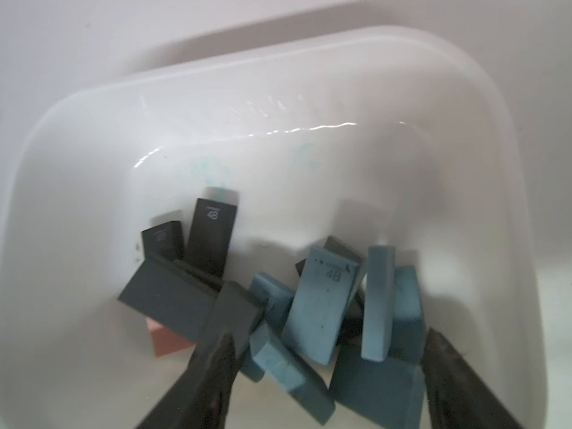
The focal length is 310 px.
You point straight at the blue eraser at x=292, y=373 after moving 1.5 centimeters to the left and 4.5 centimeters down.
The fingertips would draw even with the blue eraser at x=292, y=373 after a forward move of 2.0 centimeters.
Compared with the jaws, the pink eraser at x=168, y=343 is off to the left.
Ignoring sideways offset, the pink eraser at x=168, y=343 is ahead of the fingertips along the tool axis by 5.4 centimeters.
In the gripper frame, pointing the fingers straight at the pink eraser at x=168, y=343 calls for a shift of 9.3 centimeters to the left and 7.4 centimeters down.
